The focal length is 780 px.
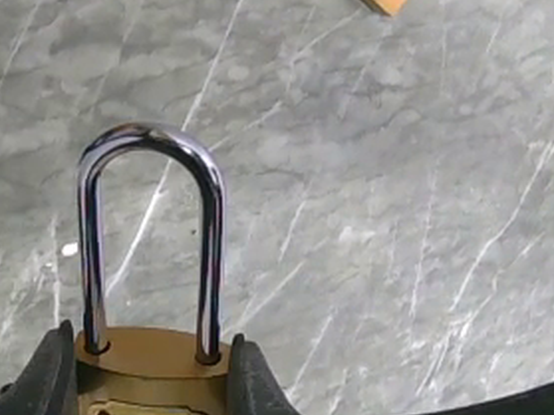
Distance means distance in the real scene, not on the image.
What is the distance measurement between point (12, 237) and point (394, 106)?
0.628ft

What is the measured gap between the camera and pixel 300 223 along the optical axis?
0.37 meters

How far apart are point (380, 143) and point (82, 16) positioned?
16.4 cm

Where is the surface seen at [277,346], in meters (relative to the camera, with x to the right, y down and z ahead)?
(0.000, 0.069, 0.385)

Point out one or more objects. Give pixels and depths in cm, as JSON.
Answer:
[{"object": "brass padlock", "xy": [149, 400], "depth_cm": 14.2}]

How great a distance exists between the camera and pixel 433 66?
38.9cm

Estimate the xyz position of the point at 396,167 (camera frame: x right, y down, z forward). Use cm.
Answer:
(5.8, -1.9, 39.5)

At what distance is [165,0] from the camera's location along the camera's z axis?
29.5 centimetres

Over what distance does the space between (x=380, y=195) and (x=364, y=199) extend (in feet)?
0.03

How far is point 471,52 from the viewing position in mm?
402

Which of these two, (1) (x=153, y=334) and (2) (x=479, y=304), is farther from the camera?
(2) (x=479, y=304)

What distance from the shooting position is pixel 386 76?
1.221 feet

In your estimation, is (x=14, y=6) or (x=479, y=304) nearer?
(x=14, y=6)

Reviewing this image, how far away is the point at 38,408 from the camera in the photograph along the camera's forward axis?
0.331 ft

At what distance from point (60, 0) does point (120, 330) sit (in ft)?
0.53

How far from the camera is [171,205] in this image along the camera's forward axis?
32.3 centimetres

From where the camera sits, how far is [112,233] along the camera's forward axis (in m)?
0.31

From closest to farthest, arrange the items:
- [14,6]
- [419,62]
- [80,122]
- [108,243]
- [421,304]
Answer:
[14,6], [80,122], [108,243], [419,62], [421,304]
